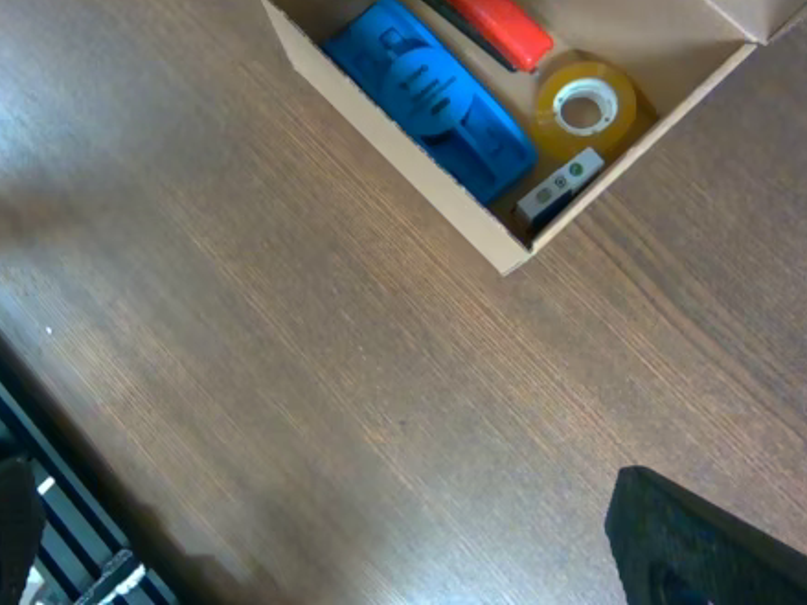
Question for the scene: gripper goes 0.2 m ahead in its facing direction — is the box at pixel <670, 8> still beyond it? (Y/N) Y.
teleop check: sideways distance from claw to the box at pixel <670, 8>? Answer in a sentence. To be in line with the box at pixel <670, 8>, the fingertips should slide 16.2 cm to the right.
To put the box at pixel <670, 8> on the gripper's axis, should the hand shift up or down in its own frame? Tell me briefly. Move up.
